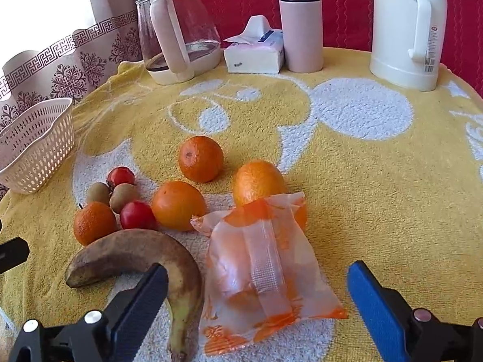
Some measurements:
If this picture were rotated 90 degrees clockwise, which of the banana or the orange near (x=199, y=154) would be further left?
Answer: The banana.
If the robot grabbed at the view's centre and missed the banana, on which side of the banana did that attempt land, right or left?
Answer: Right.
